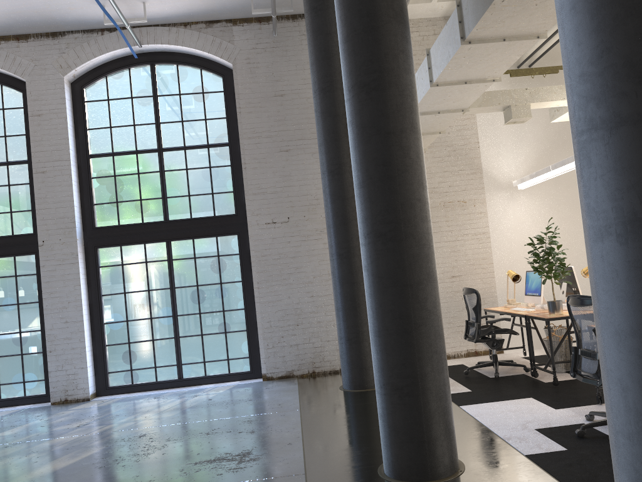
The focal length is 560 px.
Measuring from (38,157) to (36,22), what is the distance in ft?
6.22

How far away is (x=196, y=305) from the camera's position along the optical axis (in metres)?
8.44

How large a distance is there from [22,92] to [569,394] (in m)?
8.48

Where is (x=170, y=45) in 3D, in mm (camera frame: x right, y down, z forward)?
(-2257, -3052, 8323)

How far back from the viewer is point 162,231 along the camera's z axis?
8412 millimetres

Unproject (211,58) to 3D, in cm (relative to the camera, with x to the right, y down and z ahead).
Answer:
(-167, -292, 850)

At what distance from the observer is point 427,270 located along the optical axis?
3820 millimetres

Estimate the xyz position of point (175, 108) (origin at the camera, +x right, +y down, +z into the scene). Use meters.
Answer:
(-2.24, -2.18, 8.58)

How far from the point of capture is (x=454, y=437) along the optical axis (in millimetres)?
3866

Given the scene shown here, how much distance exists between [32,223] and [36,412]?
2.75 metres

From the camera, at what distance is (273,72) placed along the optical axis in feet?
27.5

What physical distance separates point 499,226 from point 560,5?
7769 millimetres

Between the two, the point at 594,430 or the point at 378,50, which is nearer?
the point at 378,50

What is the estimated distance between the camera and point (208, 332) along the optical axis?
8.43 meters

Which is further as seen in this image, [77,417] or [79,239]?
[79,239]

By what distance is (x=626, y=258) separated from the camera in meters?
0.89

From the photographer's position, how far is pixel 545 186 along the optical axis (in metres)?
8.52

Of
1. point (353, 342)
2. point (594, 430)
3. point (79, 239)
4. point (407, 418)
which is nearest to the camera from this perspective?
point (407, 418)

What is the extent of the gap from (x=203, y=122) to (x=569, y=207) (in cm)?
578

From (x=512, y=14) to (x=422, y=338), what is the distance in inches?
87.0

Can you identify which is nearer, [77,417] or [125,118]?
[77,417]

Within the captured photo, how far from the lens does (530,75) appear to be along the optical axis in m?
8.60

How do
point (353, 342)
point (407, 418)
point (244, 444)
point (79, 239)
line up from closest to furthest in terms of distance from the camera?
point (407, 418)
point (244, 444)
point (353, 342)
point (79, 239)
